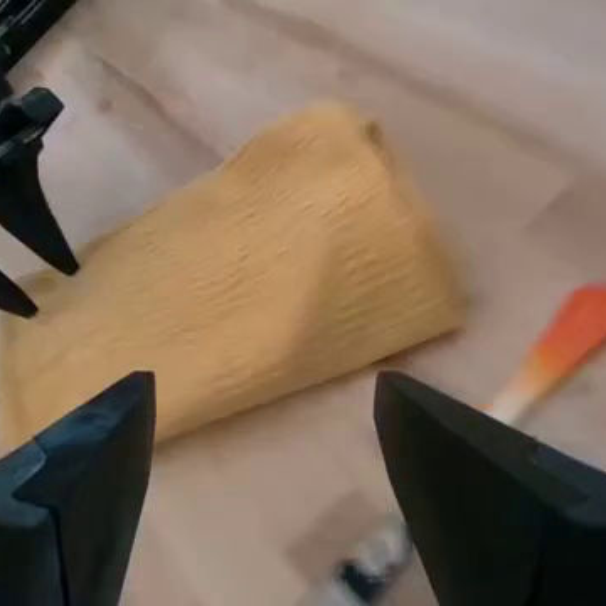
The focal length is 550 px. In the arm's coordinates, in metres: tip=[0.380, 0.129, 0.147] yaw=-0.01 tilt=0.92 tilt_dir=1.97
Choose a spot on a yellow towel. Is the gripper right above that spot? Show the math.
Yellow towel: at (275, 280)
Going straight down, the gripper lands at: (419, 491)
Offset right in the image ≈ -0.049 m
Offset up in the image ≈ 0.100 m
Image right, in the arm's axes = (cos(yaw), sin(yaw)) = (cos(-0.01), sin(-0.01)) = (1.000, -0.010)
Image up, in the arm's axes = (-sin(yaw), cos(yaw)) = (0.010, 1.000)
Move = offset right × image right + offset up × image up = -0.049 × (1.000, -0.010) + 0.100 × (0.010, 1.000) = (-0.048, 0.100) m
Goal = tip + move = (0.380, 0.129) + (-0.048, 0.100) = (0.332, 0.229) m
Distance to move = √((-0.048)² + 0.100²) = 0.111 m
Lined up (within 0.02 m)? 0.111 ≥ 0.02, so no
